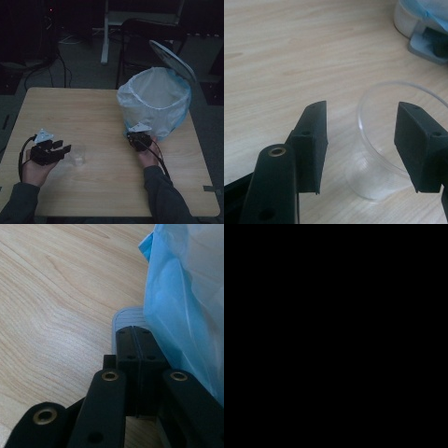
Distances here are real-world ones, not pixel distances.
dist the spot at (336, 152) to the spot at (362, 32)?
=> 21.9 cm
Give the range difference of the spot at (336, 152) relative to the spot at (432, 145).
=> 13.2 cm
Let me know whether the spot at (441, 170) is farther from the camera than 10 cm. Reply YES or NO.
=> NO
How far from the camera would you say the spot at (294, 140) is?
=> 7.7 cm
